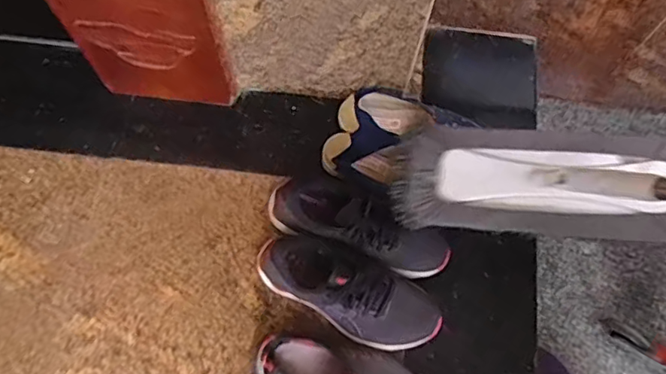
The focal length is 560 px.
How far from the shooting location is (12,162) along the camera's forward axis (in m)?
0.898

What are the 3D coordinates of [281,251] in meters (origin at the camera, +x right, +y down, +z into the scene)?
(-0.075, 0.095, 0.820)

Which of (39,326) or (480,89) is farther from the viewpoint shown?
(480,89)

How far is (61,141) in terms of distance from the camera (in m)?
0.920

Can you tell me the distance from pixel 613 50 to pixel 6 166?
3.516 ft

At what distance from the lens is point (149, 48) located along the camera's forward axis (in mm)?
809

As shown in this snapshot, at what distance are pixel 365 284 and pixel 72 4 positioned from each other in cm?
52.7

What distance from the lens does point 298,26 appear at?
76.9 cm

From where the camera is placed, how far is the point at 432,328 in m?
0.801

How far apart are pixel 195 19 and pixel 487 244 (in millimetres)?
536

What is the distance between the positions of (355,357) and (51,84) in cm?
68.1

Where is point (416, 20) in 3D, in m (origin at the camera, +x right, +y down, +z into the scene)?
(0.109, -0.218, 0.736)

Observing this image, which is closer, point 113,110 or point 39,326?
point 39,326

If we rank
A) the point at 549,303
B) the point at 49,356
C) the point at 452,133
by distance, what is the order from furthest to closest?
the point at 549,303, the point at 49,356, the point at 452,133

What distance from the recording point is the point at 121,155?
2.998ft

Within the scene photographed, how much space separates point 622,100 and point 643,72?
0.120 meters

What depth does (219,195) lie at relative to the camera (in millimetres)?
898

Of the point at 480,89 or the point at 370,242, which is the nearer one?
the point at 370,242

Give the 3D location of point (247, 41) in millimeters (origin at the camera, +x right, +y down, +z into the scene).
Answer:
(-125, -213, 818)

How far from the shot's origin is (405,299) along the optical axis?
79.6cm

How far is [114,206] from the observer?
887 millimetres

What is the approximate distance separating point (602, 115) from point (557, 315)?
1.568 ft

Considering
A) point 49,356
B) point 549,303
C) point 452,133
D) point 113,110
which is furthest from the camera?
point 549,303
